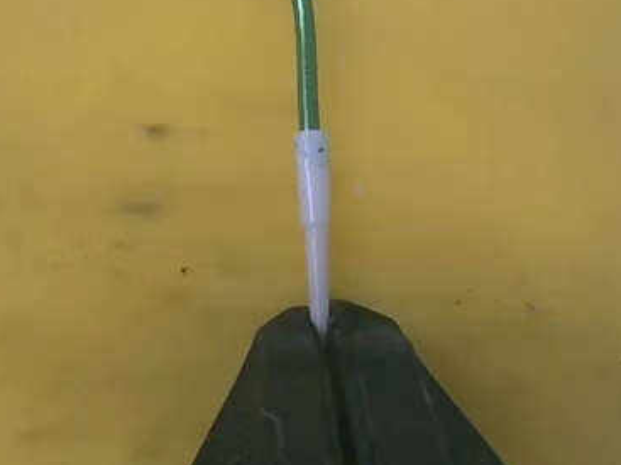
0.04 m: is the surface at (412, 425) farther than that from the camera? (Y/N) Y
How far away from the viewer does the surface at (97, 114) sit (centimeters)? approx. 10.8 cm
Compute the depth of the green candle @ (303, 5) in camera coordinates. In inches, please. approx. 4.2 in
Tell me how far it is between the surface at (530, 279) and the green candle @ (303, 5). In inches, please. approx. 2.2 in
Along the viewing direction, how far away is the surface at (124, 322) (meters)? approx. 0.100 m
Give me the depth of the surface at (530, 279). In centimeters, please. approx. 10.0 cm
